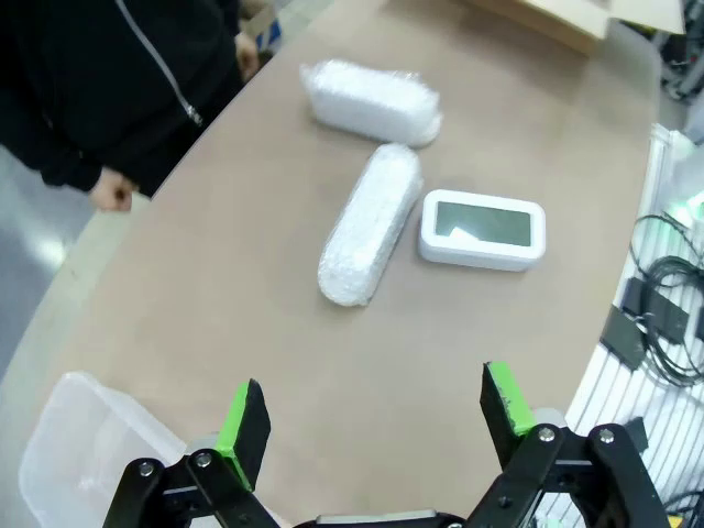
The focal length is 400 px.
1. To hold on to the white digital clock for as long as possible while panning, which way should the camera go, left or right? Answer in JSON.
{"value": "right"}
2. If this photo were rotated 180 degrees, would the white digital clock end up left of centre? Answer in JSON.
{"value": "yes"}
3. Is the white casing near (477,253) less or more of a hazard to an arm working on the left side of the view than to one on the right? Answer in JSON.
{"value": "less"}
